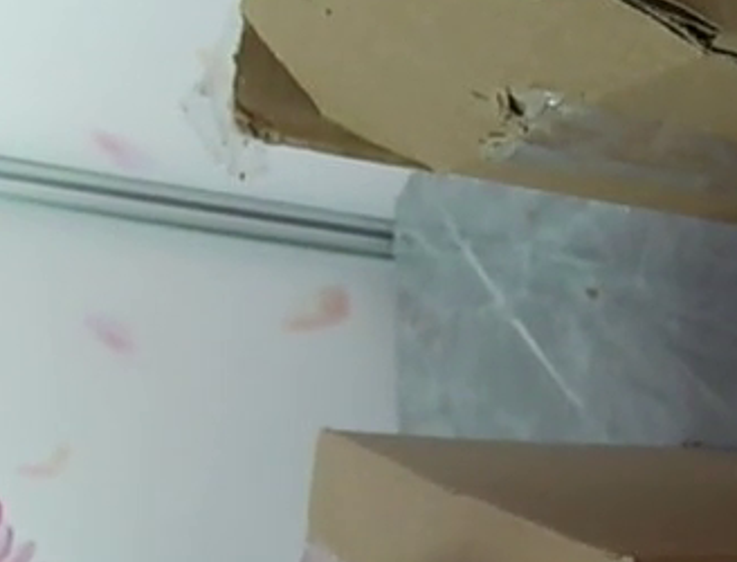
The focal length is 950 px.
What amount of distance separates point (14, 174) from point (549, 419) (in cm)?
58.0

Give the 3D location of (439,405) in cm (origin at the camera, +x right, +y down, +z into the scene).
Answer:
(5.2, 9.4, 71.7)

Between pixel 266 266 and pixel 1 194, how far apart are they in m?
0.27

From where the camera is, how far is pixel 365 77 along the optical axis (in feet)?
0.68

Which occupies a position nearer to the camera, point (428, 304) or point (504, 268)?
point (504, 268)

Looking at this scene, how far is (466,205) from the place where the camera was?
0.71 meters

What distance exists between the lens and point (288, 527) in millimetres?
818

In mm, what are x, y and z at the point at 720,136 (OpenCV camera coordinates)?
(70, -29, 180)

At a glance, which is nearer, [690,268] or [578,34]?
[578,34]

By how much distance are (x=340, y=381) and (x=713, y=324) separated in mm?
531

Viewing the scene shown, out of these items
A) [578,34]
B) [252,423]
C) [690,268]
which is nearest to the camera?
[578,34]

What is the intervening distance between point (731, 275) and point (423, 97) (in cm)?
23.0

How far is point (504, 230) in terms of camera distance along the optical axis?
2.073 feet

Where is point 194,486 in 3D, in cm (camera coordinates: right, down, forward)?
(-15.9, 18.0, 81.3)

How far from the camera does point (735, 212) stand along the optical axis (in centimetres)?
25.0

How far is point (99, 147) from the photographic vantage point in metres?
0.84

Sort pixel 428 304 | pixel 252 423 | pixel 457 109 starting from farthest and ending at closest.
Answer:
pixel 252 423, pixel 428 304, pixel 457 109

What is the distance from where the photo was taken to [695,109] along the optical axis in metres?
0.16

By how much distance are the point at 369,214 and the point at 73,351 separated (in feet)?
1.05

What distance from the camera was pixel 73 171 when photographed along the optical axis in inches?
34.40

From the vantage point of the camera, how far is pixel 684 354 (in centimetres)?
41.1

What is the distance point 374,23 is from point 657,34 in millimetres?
60

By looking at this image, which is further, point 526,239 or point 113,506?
point 113,506
